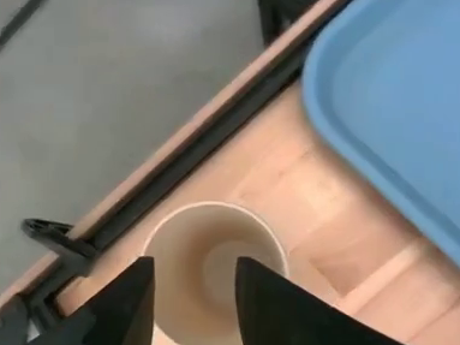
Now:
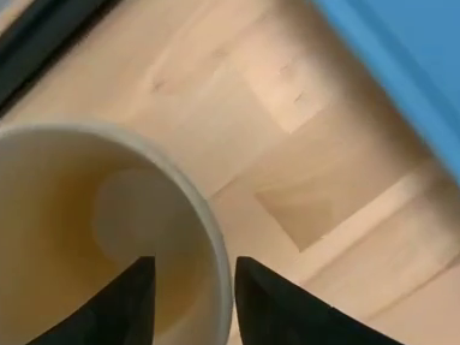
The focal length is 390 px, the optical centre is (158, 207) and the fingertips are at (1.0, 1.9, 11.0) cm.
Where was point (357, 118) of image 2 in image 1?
[370, 211]
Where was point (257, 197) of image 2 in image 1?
[310, 261]
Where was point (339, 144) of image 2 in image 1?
[360, 227]
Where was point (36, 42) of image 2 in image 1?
[175, 171]
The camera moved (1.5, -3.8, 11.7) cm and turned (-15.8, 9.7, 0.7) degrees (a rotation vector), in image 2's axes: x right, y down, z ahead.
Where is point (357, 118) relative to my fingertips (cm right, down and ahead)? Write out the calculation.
Same point in image 1: (370, 211)
Lens distortion: small
With the camera's turn undone = (370, 211) rotated by (15.8, -9.7, -0.7) degrees = (296, 102)
Disparity in x = 296 - 357 = -61 px
Pixels from centre = 296 - 158 = 138 px
Depth = (focal length × move right - pixels from centre × move ahead) / disparity = (390 × 1.5 - 138 × 11.7) / (-61) = (585 - 1614.6) / (-61) = -1029.6 / (-61) = 16.9 cm
Right of the camera = (x - centre x) × depth / focal length = (357 - 158) × 16.9 / 390 = 8.6 cm
Down from the camera = (y - centre y) × depth / focal length = (118 - 207) × 16.9 / 390 = -3.9 cm
Offset = (right, down, depth) - fingertips = (8.6, -3.9, 16.9) - (1.0, 1.9, 11.0) = (7.6, -5.8, 5.9) cm
Between the fingers? no
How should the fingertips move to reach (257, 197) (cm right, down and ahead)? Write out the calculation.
Same point in image 1: (310, 261)
Lens distortion: small
With the camera's turn undone = (310, 261) rotated by (15.8, -9.7, -0.7) degrees = (238, 151)
Disparity in y = 151 - 197 = -46 px
Pixels from centre = 151 - 207 = -56 px
Depth = (focal length × move down - pixels from centre × move ahead) / disparity = (390 × (-3.8) - (-56) × 11.7) / (-46) = (-1482 - (-655.2)) / (-46) = -826.8 / (-46) = 18.0 cm
Right of the camera = (x - centre x) × depth / focal length = (257 - 158) × 18.0 / 390 = 4.6 cm
Down from the camera = (y - centre y) × depth / focal length = (197 - 207) × 18.0 / 390 = -0.5 cm
Offset = (right, down, depth) - fingertips = (4.6, -0.5, 18.0) - (1.0, 1.9, 11.0) = (3.6, -2.4, 7.0) cm
Between the fingers? no
